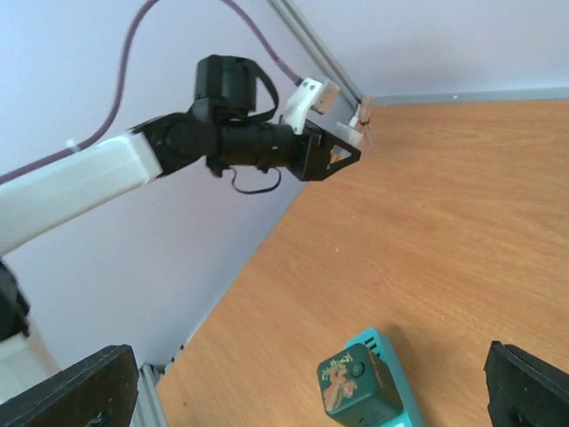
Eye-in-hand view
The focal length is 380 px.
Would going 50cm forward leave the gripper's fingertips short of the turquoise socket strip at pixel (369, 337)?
No
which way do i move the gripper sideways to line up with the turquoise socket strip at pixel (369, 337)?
Right
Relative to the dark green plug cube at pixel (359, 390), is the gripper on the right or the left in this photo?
Left
